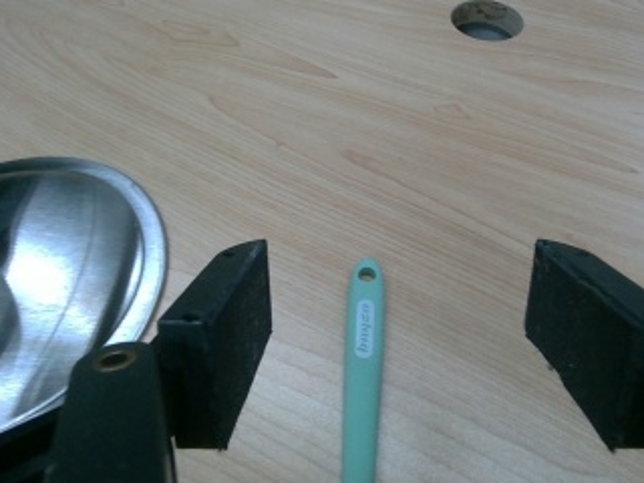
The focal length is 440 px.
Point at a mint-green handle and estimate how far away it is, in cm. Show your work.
Pixel: (365, 304)
Endpoints: (344, 369), (380, 370)
Size in the image = √((380 - 344)² + (370 - 369)²) = 36 px
True size ≈ 1.4 cm
Depth = focal length × true size / size in the image = 440 × 1.4 / 36 = 17.1 cm
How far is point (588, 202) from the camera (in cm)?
21.5
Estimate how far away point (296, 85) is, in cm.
26.0
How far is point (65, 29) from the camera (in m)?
0.290
